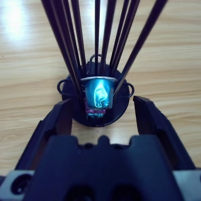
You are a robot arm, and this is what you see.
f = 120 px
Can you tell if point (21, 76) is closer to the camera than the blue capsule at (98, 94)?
No
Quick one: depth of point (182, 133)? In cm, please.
Relative to the camera, point (182, 133) sits at a depth of 20.4 centimetres.
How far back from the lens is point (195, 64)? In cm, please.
The distance from the camera to point (195, 64) is 24.1 centimetres.
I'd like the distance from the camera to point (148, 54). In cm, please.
The depth of point (148, 54) is 24.0 centimetres.
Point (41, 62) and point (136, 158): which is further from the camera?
Ranking point (41, 62) and point (136, 158) by depth, the farther comes out as point (41, 62).
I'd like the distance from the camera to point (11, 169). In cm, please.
By my estimate, point (11, 169) is 17.4 centimetres from the camera.
